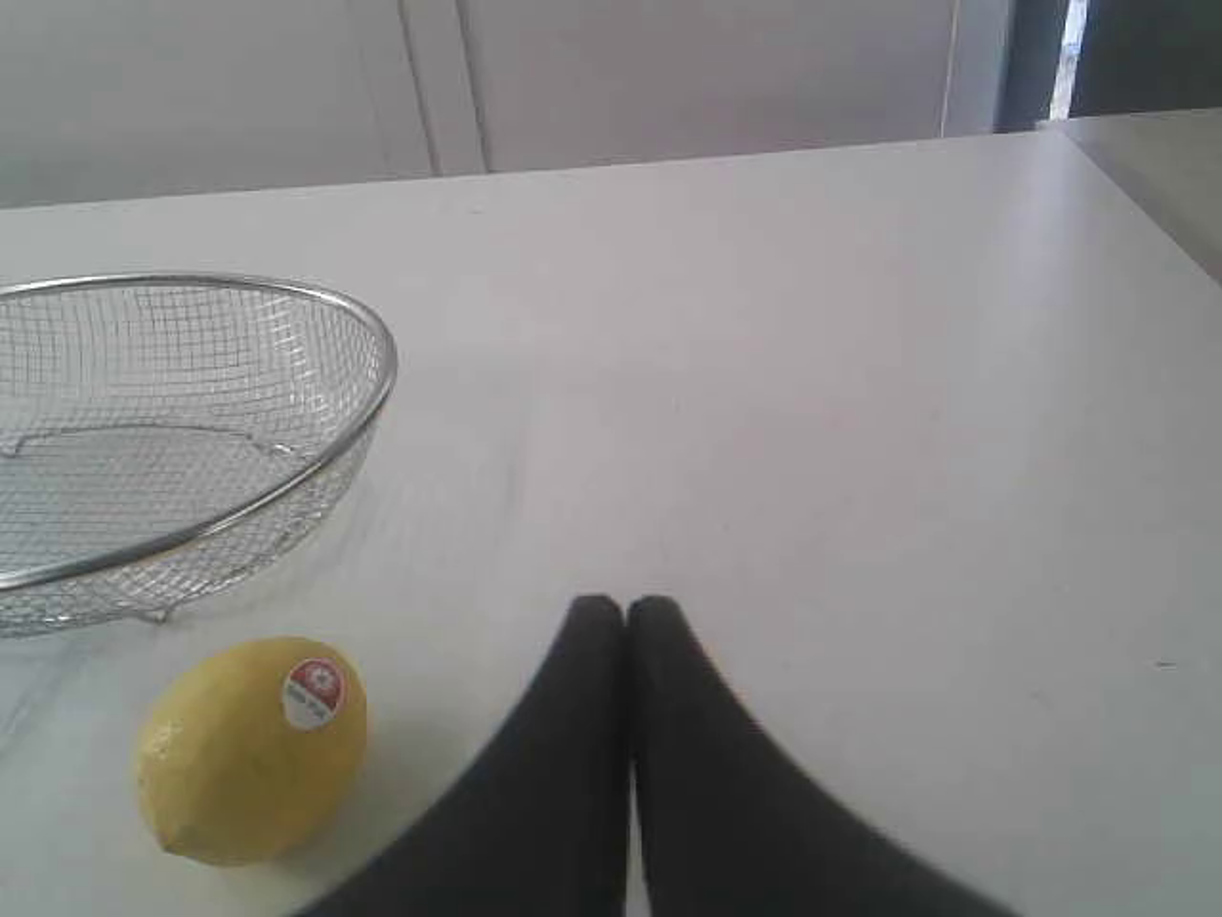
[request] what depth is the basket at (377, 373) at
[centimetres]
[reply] I'd estimate 37.0 centimetres.
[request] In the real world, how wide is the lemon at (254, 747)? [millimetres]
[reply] Just about 60 millimetres.
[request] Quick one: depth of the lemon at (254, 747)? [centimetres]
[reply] Roughly 24.7 centimetres from the viewpoint.
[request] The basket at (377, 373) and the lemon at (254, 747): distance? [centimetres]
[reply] That's roughly 16.1 centimetres.
